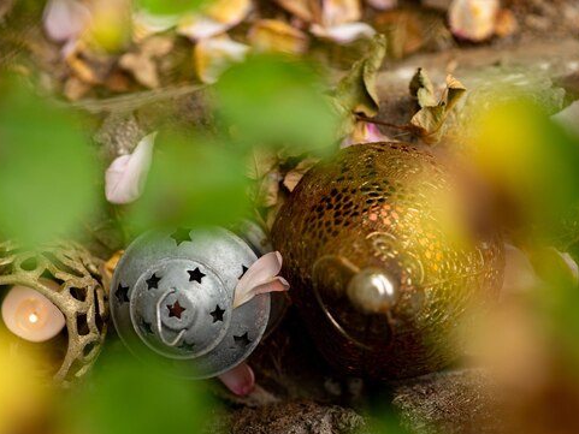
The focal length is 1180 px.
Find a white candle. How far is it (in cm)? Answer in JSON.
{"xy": [31, 313], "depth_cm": 69.4}
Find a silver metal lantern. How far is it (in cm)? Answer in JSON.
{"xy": [188, 301], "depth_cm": 64.1}
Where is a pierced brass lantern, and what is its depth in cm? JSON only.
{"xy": [64, 297], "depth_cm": 66.9}
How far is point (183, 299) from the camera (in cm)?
64.2
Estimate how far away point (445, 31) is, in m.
0.851
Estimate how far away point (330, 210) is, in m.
0.634
